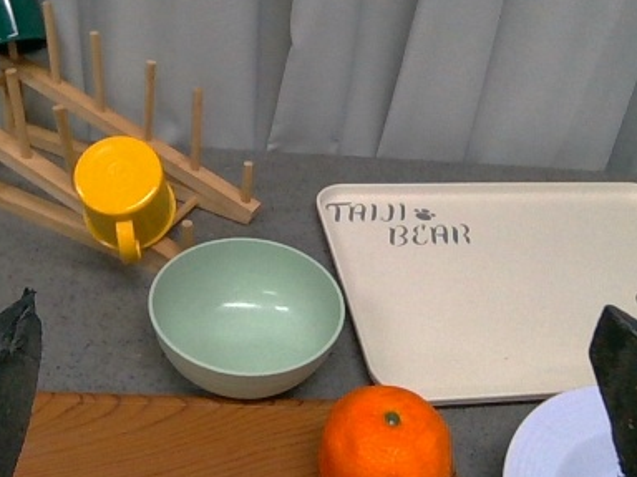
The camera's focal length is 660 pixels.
Depth-wise, along the approach, the orange lies in front of the fingers by 15.1 cm.
Centering the claw on the orange means moving it 6.0 cm right and 21.6 cm down.
